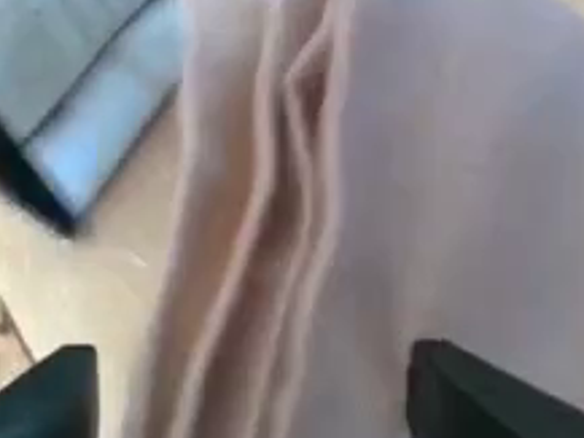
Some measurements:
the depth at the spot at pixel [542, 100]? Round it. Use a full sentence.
The distance from the camera to the spot at pixel [542, 100] is 17 cm.
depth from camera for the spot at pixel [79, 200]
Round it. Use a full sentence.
In this image, the depth of the spot at pixel [79, 200] is roughly 26 cm.
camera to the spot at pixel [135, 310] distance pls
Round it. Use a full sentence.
The spot at pixel [135, 310] appears at a camera distance of 23 cm.
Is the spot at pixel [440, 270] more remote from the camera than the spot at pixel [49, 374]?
Yes.
